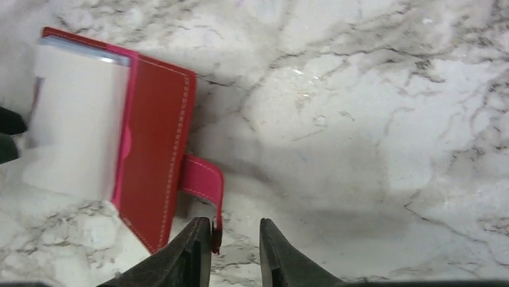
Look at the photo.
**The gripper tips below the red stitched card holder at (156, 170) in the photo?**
Yes.

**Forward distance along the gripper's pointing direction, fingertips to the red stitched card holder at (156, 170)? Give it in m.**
The red stitched card holder at (156, 170): 0.049 m.

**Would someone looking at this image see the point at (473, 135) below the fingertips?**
No.

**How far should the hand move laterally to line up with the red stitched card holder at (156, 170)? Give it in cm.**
Estimate: 4.7 cm left.

